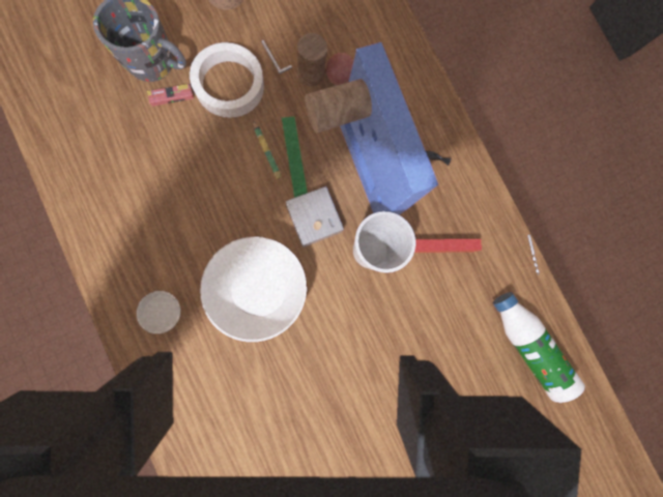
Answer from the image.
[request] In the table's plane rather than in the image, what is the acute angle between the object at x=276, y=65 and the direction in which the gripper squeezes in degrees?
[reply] 59 deg
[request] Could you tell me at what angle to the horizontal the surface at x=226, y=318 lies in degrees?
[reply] 65 deg
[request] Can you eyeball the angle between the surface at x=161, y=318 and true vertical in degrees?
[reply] 90 deg
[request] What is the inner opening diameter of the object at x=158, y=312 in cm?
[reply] 5.2 centimetres
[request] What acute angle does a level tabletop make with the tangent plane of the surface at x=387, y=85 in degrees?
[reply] 0 deg
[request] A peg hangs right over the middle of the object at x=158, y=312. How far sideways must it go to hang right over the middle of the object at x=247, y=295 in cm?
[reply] 12.9 centimetres
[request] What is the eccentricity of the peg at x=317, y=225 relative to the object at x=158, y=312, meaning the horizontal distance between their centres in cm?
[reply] 23.2 centimetres
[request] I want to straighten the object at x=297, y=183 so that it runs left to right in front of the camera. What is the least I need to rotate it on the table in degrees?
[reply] 80 deg
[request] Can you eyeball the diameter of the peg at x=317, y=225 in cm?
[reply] 1.0 centimetres
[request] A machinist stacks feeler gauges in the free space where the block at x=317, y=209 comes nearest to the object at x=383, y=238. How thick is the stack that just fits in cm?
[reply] 2.0 centimetres
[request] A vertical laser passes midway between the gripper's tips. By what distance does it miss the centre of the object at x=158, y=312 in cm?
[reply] 17.3 centimetres
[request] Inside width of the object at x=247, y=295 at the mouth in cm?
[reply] 12.2 centimetres
